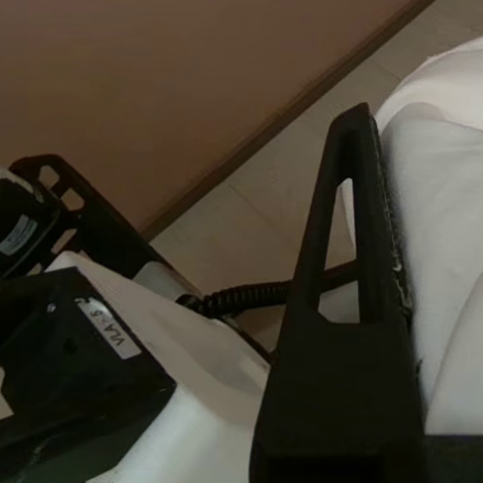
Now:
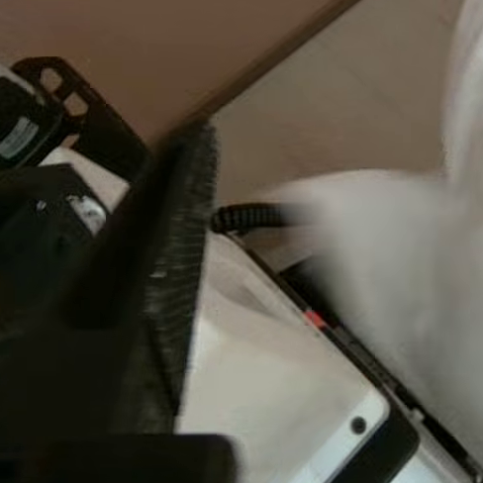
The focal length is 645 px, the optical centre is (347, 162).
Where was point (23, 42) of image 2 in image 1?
[18, 141]
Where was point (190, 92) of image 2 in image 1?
[183, 176]
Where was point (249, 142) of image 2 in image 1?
[242, 221]
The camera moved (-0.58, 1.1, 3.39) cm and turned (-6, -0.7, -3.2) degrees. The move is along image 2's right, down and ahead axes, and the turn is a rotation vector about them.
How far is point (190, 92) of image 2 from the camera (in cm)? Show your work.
Same point in image 1: (183, 176)
Lens distortion: small
With the camera's turn undone = (183, 176) rotated by (6, 0.7, 3.2) degrees = (192, 99)
Disparity in y = 99 - 92 = 7 px, too small to triangulate
Estimated depth ≈ 111.0 cm
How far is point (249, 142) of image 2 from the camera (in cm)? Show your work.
Same point in image 1: (242, 221)
Lens distortion: small
With the camera's turn undone = (242, 221) rotated by (6, 0.7, 3.2) degrees = (249, 148)
Disparity in y = 148 - 142 = 6 px, too small to triangulate
Estimated depth ≈ 118.6 cm
